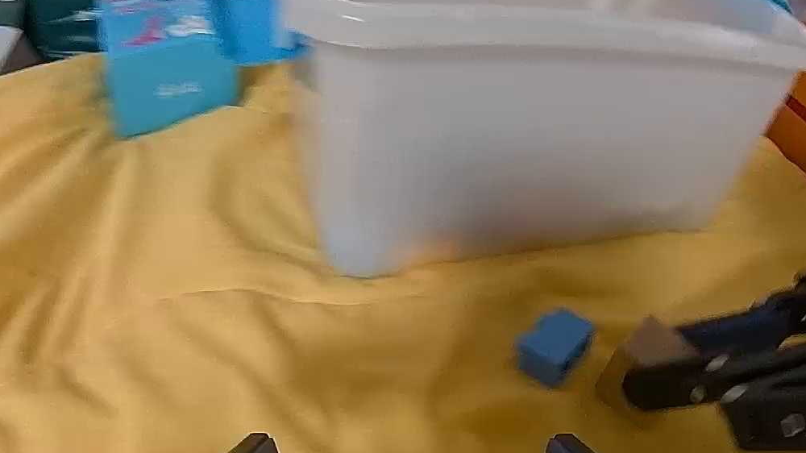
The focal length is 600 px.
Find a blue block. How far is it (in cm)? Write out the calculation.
Pixel: (554, 345)
Endpoints: (531, 327), (578, 364)
Size in pixels = sqrt((578 - 531)**2 + (364 - 327)**2) = 60 px
Real size ~ 2.5 cm
Distance from the camera = focal length * real size / size in pixels = 600 * 2.5 / 60 = 25.0 cm
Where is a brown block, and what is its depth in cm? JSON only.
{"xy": [649, 345], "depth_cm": 22.9}
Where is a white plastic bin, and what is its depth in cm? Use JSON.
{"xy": [533, 139], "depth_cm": 23.8}
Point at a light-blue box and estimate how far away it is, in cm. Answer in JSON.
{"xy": [166, 59], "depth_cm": 30.7}
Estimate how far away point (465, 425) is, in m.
0.227
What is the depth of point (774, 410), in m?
0.152
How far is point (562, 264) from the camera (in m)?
0.295
